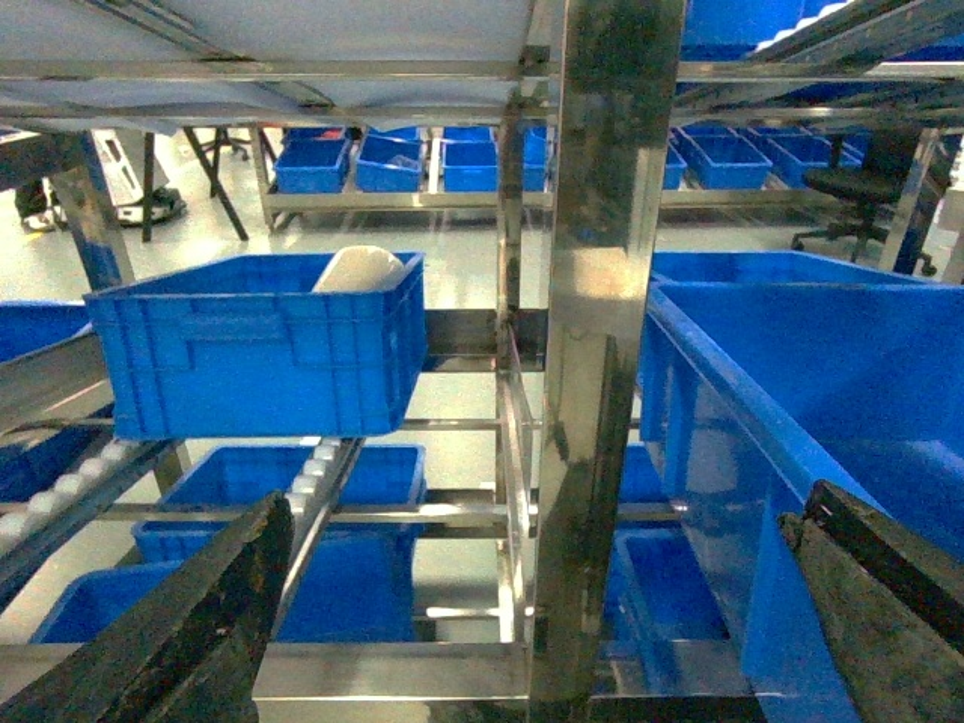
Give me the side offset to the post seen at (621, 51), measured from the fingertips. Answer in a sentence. To line the gripper up with the post seen at (621, 51), it needs to move 1.2 inches to the right.
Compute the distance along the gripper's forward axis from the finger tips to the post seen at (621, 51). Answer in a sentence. Depth-wise, along the approach, the post seen at (621, 51) lies in front of the fingers by 5.6 inches.
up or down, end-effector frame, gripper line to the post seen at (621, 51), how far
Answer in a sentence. To bring the jaws onto the post seen at (621, 51) vertically in the wrist view, the gripper should travel 2.4 inches up.
